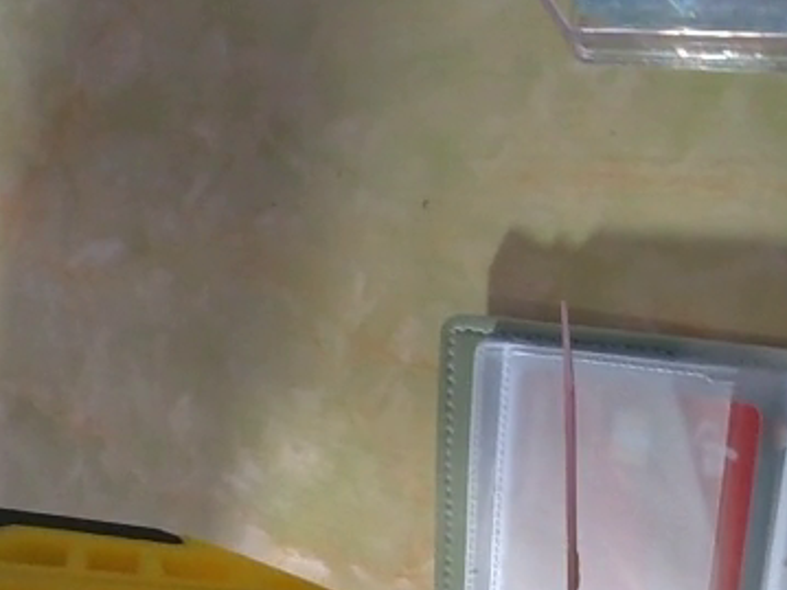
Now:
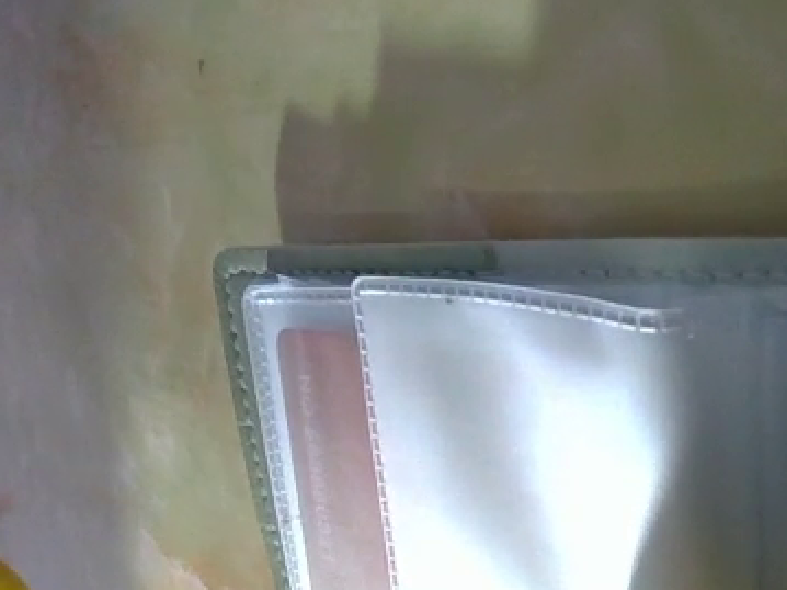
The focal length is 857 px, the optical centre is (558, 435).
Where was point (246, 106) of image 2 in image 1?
[466, 235]
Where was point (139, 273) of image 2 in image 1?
[308, 328]
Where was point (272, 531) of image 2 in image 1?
[458, 512]
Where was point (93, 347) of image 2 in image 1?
[225, 379]
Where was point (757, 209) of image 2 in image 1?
out of view
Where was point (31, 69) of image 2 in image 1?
[208, 165]
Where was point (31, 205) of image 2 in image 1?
[169, 263]
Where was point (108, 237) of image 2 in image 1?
[274, 299]
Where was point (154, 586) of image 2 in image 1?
hidden
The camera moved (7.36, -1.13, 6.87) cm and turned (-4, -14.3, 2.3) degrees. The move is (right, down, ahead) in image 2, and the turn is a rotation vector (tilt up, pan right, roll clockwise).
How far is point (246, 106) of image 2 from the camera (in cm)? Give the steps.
In image 1: (466, 235)
Lens distortion: small
Corrected for the turn = (466, 235) rotated by (4, 14.3, -2.3) degrees = (672, 169)
Shift in x = 672 - 246 = 426 px
Pixels from centre = 672 - 558 = 114 px
Depth = (focal length × move right - pixels from centre × move ahead) / shift = (857 × 7.36 - 114 × 6.87) / 426 = (6307.52 - 783.18) / 426 = 5524.34 / 426 = 13.0 cm
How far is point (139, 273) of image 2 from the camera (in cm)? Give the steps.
In image 1: (308, 328)
Lens distortion: small
Corrected for the turn = (308, 328) rotated by (4, 14.3, -2.3) degrees = (522, 278)
Shift in x = 522 - 139 = 383 px
Pixels from centre = 522 - 558 = -36 px
Depth = (focal length × move right - pixels from centre × move ahead) / shift = (857 × 7.36 - (-36) × 6.87) / 383 = (6307.52 - (-247.32)) / 383 = 6554.84 / 383 = 17.1 cm
